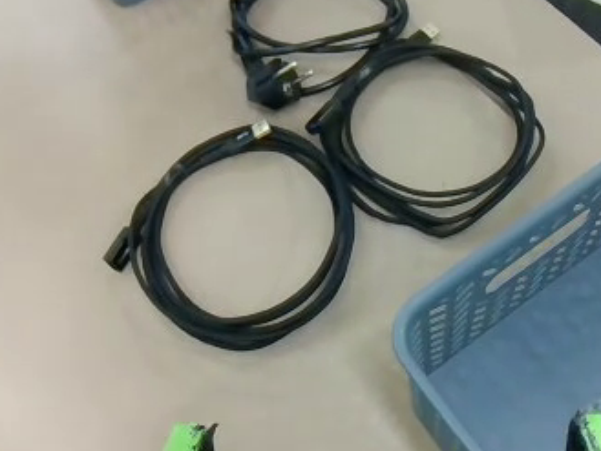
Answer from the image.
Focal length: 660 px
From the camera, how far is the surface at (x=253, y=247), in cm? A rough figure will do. Roughly 47 centimeters.
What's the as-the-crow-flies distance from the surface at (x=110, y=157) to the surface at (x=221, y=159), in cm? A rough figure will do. Roughly 10 centimeters.
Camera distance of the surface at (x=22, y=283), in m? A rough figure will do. Roughly 0.48 meters.
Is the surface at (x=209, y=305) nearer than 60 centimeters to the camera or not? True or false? True.
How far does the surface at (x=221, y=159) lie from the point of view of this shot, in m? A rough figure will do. Roughly 0.51 meters.
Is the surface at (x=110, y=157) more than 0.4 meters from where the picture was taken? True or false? True.
